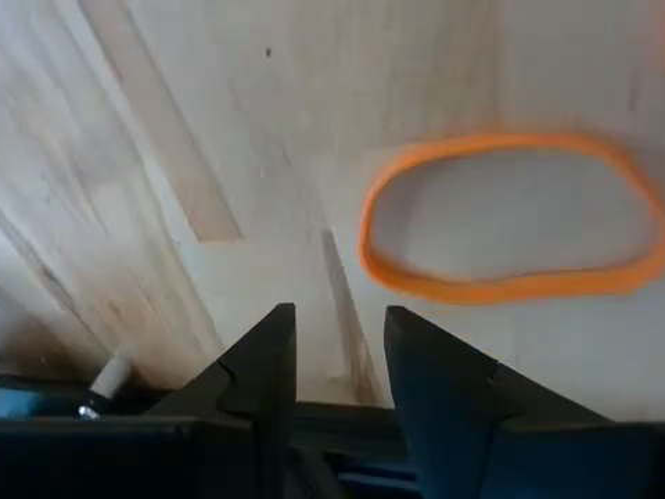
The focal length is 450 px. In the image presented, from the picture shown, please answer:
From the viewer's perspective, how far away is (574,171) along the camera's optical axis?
0.097 metres

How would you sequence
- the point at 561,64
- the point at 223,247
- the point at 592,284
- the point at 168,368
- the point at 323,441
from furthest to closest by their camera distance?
1. the point at 168,368
2. the point at 323,441
3. the point at 223,247
4. the point at 592,284
5. the point at 561,64

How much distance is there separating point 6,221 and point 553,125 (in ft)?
0.583

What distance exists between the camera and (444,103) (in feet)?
0.312

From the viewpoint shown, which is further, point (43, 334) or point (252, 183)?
point (43, 334)

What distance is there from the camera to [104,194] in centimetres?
13.5

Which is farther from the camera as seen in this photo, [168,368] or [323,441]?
[168,368]

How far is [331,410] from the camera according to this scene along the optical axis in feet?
0.576

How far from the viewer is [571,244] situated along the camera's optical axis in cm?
10.8

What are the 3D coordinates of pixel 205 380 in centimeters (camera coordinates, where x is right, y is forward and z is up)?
(-2.0, 6.7, -2.0)

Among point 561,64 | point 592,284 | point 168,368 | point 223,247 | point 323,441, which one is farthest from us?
point 168,368

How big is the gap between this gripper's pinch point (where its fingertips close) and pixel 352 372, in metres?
0.056

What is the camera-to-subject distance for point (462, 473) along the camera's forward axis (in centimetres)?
6.8

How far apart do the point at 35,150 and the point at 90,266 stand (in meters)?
0.048

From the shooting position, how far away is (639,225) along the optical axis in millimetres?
101

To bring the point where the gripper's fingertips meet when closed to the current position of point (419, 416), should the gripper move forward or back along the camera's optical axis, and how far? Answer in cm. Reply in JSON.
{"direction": "back", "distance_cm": 2.6}

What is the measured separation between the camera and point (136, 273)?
156 mm

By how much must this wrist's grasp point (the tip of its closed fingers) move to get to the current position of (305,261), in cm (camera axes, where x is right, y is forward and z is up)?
(-0.9, 2.3, 1.6)

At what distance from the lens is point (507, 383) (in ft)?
0.227

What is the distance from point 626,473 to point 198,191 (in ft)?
0.370

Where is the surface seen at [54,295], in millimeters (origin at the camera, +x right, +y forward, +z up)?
(-118, 180, -20)

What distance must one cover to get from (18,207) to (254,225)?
0.091 metres

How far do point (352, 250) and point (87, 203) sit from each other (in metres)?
0.087

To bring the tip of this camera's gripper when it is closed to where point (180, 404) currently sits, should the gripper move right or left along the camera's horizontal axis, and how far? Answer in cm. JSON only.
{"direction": "left", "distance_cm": 2.2}

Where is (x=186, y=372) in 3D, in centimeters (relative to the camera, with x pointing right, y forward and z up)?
(-6.4, 19.1, -5.4)

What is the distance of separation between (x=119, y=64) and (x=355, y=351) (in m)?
0.111

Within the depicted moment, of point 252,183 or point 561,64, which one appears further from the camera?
point 252,183
